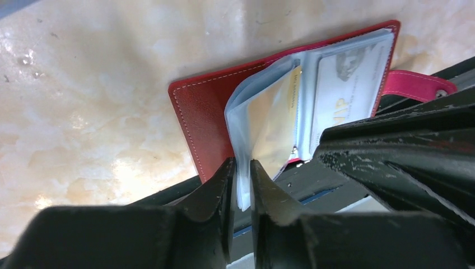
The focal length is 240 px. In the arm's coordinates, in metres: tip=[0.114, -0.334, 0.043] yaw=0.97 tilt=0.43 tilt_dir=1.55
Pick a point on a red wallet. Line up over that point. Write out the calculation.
Red wallet: pixel (200, 93)
Going straight down, the gripper lands at: (226, 137)
Offset right in the picture ≈ -0.016 m
Offset up in the picture ≈ 0.038 m
Picture right, in the arm's axes = (cos(yaw), sin(yaw)) = (cos(0.97), sin(0.97)) = (0.565, 0.825)
Picture up, in the arm's axes = (-sin(yaw), cos(yaw)) = (-0.825, 0.565)
Move = offset right × picture right + offset up × picture up = -0.016 × (0.565, 0.825) + 0.038 × (-0.825, 0.565) = (-0.040, 0.008) m
Goal = tip + move = (0.114, -0.334) + (-0.040, 0.008) = (0.074, -0.326) m
Length of the move = √((-0.040)² + 0.008²) = 0.041 m
Lined up to begin with (within 0.02 m)? 0.041 ≥ 0.02, so no
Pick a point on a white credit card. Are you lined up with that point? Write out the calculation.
White credit card: pixel (350, 72)
Going straight down, the gripper lands at: (226, 137)
Offset right in the picture ≈ 0.089 m
Offset up in the picture ≈ 0.039 m
Picture right, in the arm's axes = (cos(yaw), sin(yaw)) = (cos(0.97), sin(0.97)) = (0.565, 0.825)
Picture up, in the arm's axes = (-sin(yaw), cos(yaw)) = (-0.825, 0.565)
Move = offset right × picture right + offset up × picture up = 0.089 × (0.565, 0.825) + 0.039 × (-0.825, 0.565) = (0.018, 0.095) m
Goal = tip + move = (0.114, -0.334) + (0.018, 0.095) = (0.132, -0.239) m
Length of the move = √(0.018² + 0.095²) = 0.097 m
Lined up (within 0.02 m)? 0.097 ≥ 0.02, so no
